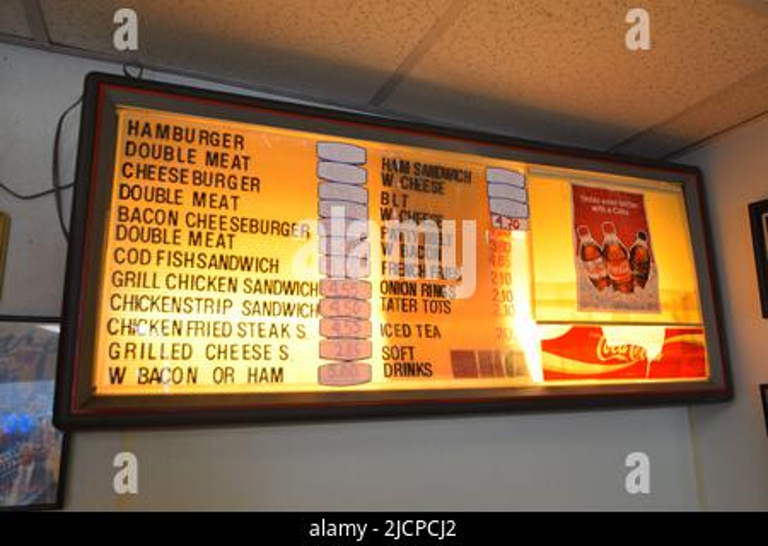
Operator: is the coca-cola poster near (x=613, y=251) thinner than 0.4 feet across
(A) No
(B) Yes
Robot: (A) No
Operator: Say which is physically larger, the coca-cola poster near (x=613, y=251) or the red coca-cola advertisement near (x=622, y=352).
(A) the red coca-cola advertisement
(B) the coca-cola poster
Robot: (A) the red coca-cola advertisement
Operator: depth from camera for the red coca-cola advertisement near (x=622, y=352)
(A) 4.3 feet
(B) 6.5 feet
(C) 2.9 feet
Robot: (B) 6.5 feet
